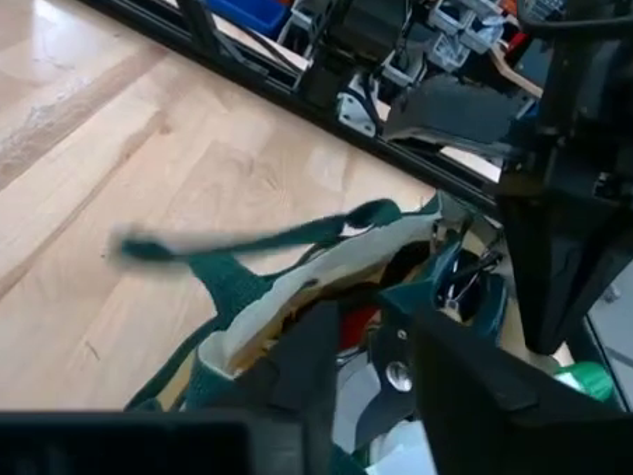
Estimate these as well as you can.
How far is pixel [46, 41] from where the picture was taken?
approximately 43.2 cm

What's the distance from my viewpoint to pixel [496, 443]?
approximately 6.1 cm

distance pixel [69, 248] and pixel [560, 170]
approximately 27.8 cm

is pixel [573, 202] further away than 9.8 cm from cam
yes

Pixel [46, 41] from pixel [573, 202], distance?
approximately 47.0 cm

Depth to pixel [69, 248], please.
approximately 28.9 cm

